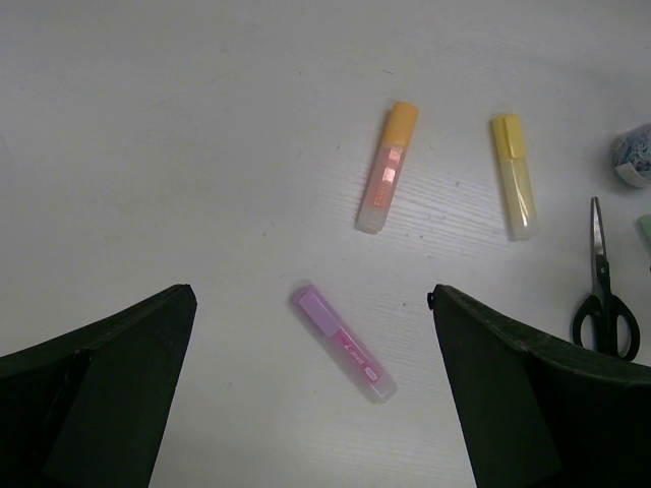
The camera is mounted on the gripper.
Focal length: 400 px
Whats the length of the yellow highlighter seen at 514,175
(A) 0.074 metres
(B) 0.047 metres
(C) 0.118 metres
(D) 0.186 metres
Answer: (C)
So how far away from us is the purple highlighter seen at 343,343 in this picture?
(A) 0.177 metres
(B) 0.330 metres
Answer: (B)
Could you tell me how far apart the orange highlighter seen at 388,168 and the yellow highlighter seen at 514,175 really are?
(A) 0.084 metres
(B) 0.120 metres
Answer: (B)
